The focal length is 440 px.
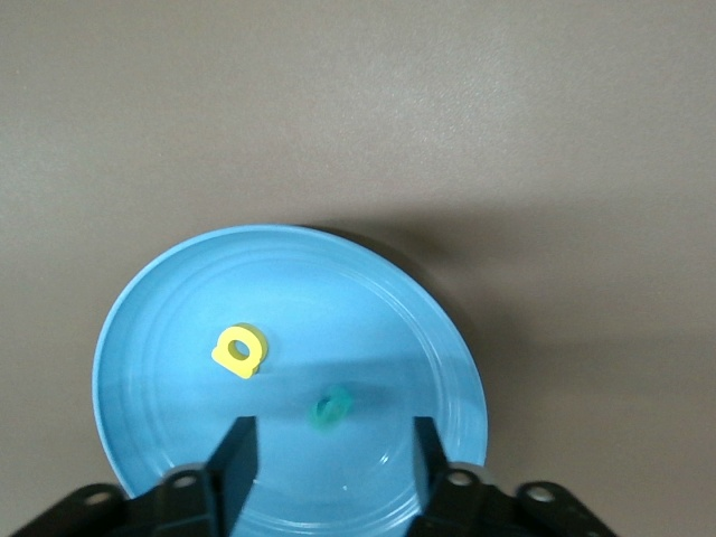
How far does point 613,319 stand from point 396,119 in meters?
0.14

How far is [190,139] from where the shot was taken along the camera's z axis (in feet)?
0.68

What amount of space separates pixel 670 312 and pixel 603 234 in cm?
4.8

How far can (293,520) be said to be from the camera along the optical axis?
0.24 meters

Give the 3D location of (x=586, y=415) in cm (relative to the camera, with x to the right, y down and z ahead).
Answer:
(11.0, 7.0, 21.1)

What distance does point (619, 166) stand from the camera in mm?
184

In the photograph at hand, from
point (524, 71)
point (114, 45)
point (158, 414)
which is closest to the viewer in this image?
point (524, 71)

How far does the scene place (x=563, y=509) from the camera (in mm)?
99

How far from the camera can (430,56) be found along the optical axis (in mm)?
185

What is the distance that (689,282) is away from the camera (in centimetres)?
19.1

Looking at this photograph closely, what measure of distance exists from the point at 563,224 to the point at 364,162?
9.4 centimetres

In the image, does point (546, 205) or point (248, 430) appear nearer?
point (248, 430)

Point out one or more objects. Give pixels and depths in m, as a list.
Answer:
- blue plate (168, 313): 0.219 m

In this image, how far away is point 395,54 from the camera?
18.6 centimetres

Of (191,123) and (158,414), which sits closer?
(191,123)

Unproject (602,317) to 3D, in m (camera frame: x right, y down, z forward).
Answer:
(0.111, 0.020, 0.199)

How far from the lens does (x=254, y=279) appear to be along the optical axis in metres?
0.21

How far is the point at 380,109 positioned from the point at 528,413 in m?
0.16
